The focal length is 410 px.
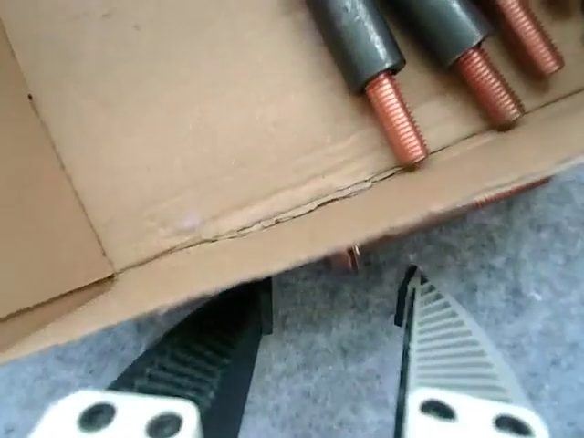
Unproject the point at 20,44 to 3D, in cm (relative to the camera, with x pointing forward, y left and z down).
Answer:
(13.3, 8.8, -5.7)

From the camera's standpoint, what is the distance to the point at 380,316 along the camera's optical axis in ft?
0.44

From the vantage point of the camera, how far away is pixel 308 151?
0.426ft

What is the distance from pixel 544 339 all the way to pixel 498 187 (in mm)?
86

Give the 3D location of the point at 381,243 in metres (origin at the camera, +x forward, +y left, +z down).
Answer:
(0.131, -0.028, 0.008)

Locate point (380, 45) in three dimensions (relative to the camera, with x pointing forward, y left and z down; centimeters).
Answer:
(11.4, -2.4, -4.8)

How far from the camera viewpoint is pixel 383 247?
132mm

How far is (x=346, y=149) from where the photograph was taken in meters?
0.13

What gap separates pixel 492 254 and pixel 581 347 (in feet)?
0.14

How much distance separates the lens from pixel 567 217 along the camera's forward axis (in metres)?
0.13

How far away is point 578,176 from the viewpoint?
12.6 centimetres

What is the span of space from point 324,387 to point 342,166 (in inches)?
2.83

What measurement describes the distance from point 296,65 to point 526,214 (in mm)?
86

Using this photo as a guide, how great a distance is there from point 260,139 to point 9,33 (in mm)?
89

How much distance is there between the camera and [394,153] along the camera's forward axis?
0.13 m

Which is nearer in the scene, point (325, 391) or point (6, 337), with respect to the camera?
point (6, 337)

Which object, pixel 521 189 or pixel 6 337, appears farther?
pixel 521 189

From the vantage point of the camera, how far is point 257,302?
4.50 inches

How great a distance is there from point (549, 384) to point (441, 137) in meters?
0.09

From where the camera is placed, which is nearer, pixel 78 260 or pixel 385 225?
pixel 385 225

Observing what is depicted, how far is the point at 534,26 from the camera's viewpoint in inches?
4.70
